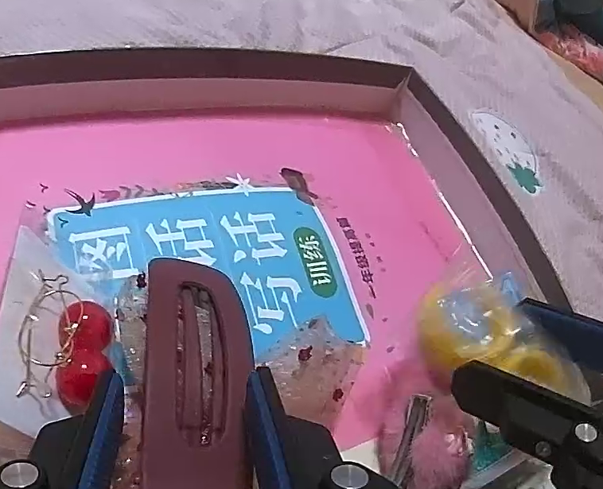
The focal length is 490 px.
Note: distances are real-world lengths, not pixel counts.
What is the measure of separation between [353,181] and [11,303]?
0.620ft

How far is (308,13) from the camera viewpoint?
0.369 m

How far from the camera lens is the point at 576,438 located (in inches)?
4.20

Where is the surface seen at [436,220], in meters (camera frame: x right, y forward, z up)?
(0.077, 0.272, 0.014)

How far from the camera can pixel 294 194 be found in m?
0.239

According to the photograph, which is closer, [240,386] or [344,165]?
[240,386]

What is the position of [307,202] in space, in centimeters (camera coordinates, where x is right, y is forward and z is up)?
(0.3, 23.8, 2.0)

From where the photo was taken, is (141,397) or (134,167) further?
(134,167)

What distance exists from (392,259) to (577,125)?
1.133 feet

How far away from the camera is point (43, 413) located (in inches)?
4.29

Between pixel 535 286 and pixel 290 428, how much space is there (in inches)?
7.51

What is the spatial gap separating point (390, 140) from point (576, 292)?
155 mm

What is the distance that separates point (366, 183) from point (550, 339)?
0.134 m

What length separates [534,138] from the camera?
361 mm

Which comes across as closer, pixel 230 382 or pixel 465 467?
pixel 230 382

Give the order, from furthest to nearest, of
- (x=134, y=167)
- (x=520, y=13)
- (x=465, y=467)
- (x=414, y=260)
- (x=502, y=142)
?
(x=520, y=13), (x=502, y=142), (x=414, y=260), (x=134, y=167), (x=465, y=467)

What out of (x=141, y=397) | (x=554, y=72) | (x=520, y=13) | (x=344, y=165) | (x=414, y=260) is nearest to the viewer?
(x=141, y=397)

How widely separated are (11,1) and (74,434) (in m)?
0.304

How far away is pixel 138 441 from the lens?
124 mm

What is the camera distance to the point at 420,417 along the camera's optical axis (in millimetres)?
162

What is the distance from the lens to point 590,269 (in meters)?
0.302

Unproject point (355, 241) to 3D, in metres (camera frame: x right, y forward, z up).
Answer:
(0.026, 0.234, 0.002)

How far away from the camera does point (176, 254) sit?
0.193 meters
